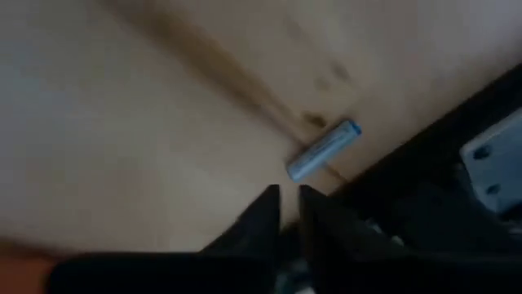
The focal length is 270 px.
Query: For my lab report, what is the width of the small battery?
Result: 0.01m.
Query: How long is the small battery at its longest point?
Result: 0.04m.
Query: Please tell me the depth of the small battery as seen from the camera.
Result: 0.14m.
